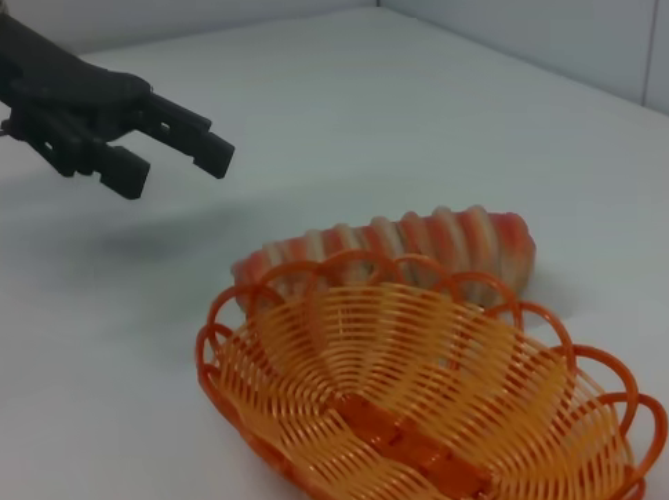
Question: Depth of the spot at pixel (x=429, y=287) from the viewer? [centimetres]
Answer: 37.5 centimetres

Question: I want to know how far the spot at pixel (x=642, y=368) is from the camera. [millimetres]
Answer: 360 millimetres

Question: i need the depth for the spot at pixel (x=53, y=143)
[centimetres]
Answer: 40.5 centimetres

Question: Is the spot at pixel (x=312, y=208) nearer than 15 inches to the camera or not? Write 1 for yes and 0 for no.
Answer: 0

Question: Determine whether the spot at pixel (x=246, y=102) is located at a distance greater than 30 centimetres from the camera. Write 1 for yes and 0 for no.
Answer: 1

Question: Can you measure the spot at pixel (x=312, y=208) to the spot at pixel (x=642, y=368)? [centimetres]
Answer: 22.9 centimetres

